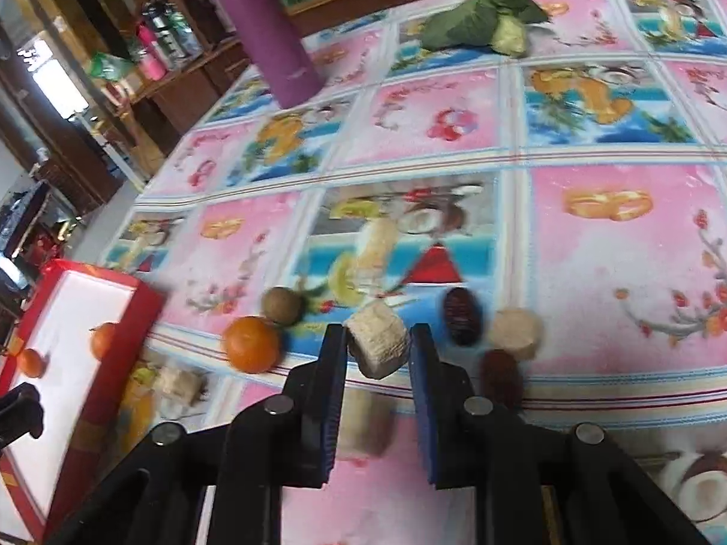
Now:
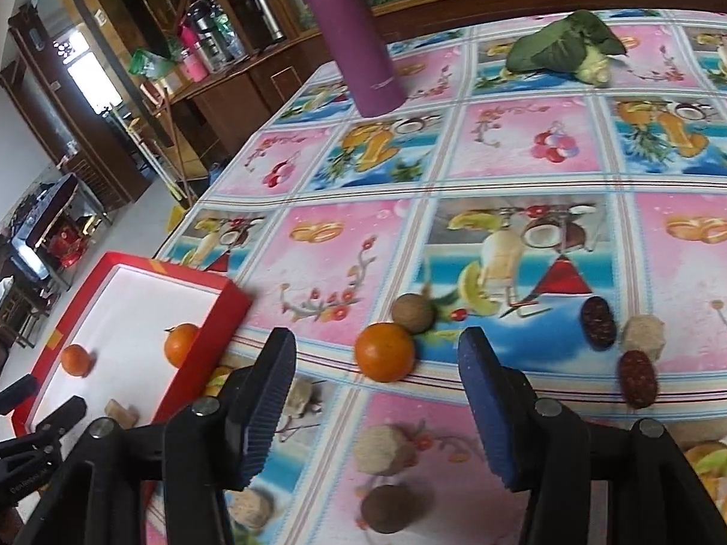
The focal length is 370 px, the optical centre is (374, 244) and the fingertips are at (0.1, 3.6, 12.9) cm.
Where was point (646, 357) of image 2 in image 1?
[510, 357]
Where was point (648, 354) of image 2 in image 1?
[515, 354]
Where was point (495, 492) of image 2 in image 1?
[344, 489]
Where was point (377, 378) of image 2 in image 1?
[243, 369]
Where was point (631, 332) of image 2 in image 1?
[495, 328]
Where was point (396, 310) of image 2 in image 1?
[264, 303]
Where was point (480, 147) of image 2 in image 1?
[378, 131]
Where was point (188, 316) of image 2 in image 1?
[110, 315]
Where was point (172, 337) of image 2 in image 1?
[95, 335]
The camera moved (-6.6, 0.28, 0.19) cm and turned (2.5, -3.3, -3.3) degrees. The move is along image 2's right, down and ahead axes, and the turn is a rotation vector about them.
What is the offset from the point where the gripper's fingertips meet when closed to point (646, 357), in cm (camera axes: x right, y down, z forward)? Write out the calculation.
Same point in image 1: (510, 357)
Lens distortion: too large to triangulate
Depth by eye ~ 12.9 cm
Right of the camera ~ 12.4 cm
Down from the camera ~ 5.2 cm
Offset = (right, down, depth) - fingertips = (12.4, 5.2, 12.9) - (0.1, 3.6, 12.9) = (12.3, 1.6, 0.0) cm
Would the fingertips close on that exact spot? no
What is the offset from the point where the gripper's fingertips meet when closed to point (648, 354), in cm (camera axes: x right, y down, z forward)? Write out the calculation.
Same point in image 1: (515, 354)
Lens distortion: too large to triangulate
Depth by eye ~ 13.2 cm
Right of the camera ~ 12.8 cm
Down from the camera ~ 5.2 cm
Offset = (right, down, depth) - fingertips = (12.8, 5.2, 13.2) - (0.1, 3.6, 12.9) = (12.7, 1.6, 0.3) cm
Would the fingertips close on that exact spot? no
